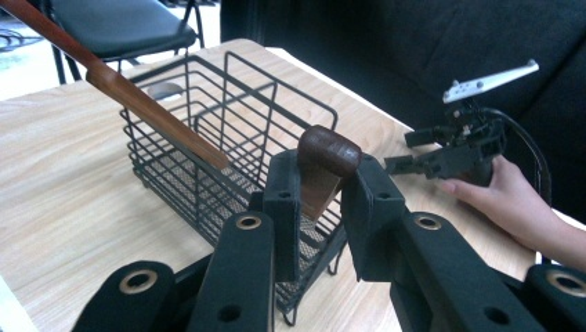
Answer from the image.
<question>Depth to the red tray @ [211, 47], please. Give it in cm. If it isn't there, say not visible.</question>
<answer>not visible</answer>
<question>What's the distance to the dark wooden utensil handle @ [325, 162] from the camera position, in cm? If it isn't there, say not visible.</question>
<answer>9.2 cm</answer>
